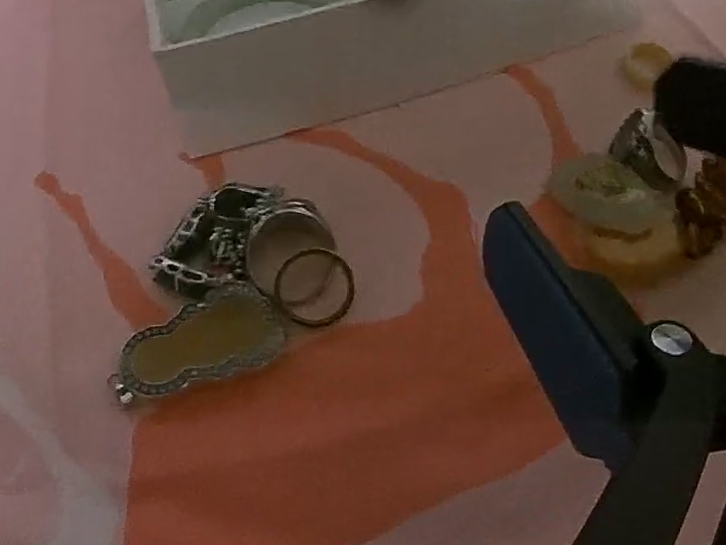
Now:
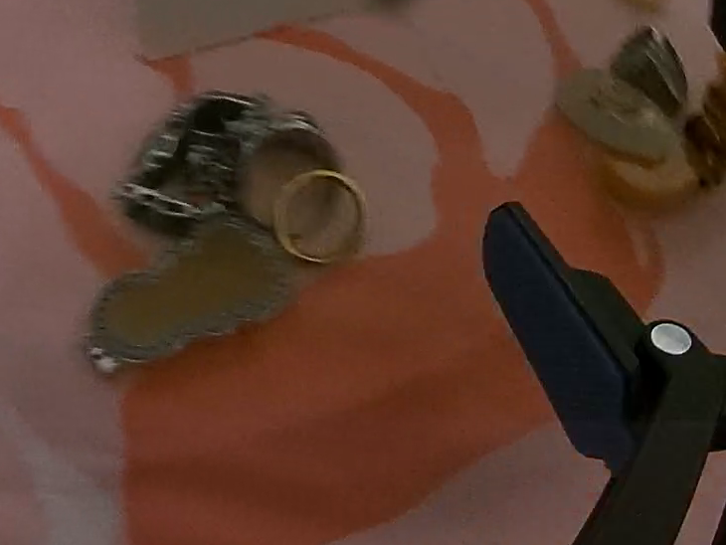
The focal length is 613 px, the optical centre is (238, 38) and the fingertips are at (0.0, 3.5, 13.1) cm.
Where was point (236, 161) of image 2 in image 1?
[247, 240]
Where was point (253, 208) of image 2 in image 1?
[258, 278]
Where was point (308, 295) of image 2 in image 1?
[301, 351]
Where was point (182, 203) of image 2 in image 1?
[199, 273]
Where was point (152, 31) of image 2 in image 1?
[192, 133]
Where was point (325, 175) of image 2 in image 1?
[321, 251]
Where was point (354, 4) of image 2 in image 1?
[370, 105]
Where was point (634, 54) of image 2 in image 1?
[627, 135]
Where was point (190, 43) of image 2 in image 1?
[226, 143]
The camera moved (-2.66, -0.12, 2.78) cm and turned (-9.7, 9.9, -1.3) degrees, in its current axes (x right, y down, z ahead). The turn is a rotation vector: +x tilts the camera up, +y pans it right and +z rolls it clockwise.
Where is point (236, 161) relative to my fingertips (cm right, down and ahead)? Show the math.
Match in image 1: (247, 240)
Lens distortion: small
With the camera's turn undone = (247, 240) rotated by (9.7, -9.9, 1.3) degrees = (138, 131)
Parallax in x = 138 - 236 = -98 px
Pixels from centre = 138 - 238 = -100 px
Depth = (focal length × move right - pixels from centre × move ahead) / parallax = (613 × (-2.66) - (-100) × 2.78) / (-98) = (-1630.58 - (-278)) / (-98) = -1352.58 / (-98) = 13.8 cm
Right of the camera = (x - centre x) × depth / focal length = (236 - 238) × 13.8 / 613 = 0.0 cm
Down from the camera = (y - centre y) × depth / focal length = (161 - 38) × 13.8 / 613 = 2.8 cm
Offset = (right, down, depth) - fingertips = (0.0, 2.8, 13.8) - (0.0, 3.5, 13.1) = (0.0, -0.7, 0.7) cm
Between the fingers? maybe
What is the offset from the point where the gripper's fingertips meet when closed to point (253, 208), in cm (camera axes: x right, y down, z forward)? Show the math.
Match in image 1: (258, 278)
Lens distortion: small
With the camera's turn undone = (258, 278) rotated by (9.7, -9.9, 1.3) degrees = (149, 165)
Parallax in x = 149 - 253 = -104 px
Pixels from centre = 149 - 238 = -89 px
Depth = (focal length × move right - pixels from centre × move ahead) / parallax = (613 × (-2.66) - (-89) × 2.78) / (-104) = (-1630.58 - (-247.42)) / (-104) = -1383.16 / (-104) = 13.3 cm
Right of the camera = (x - centre x) × depth / focal length = (253 - 238) × 13.3 / 613 = 0.3 cm
Down from the camera = (y - centre y) × depth / focal length = (208 - 38) × 13.3 / 613 = 3.7 cm
Offset = (right, down, depth) - fingertips = (0.3, 3.7, 13.3) - (0.0, 3.5, 13.1) = (0.3, 0.2, 0.2) cm
Between the fingers? yes
